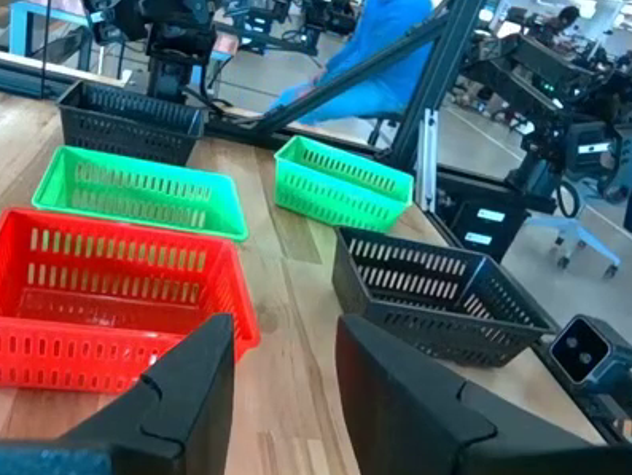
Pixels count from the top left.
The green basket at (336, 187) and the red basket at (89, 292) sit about 29.7 centimetres from each other.
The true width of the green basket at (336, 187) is 14.3 centimetres.
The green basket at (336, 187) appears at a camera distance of 55.6 centimetres.
